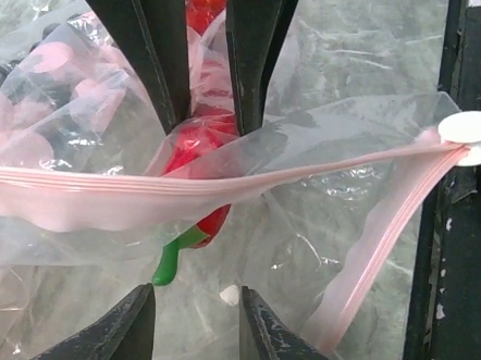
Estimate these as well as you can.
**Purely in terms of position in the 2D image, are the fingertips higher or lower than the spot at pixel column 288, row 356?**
Higher.

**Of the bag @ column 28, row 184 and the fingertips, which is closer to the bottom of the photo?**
The fingertips.

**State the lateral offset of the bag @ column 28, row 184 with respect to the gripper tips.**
36 mm to the left.

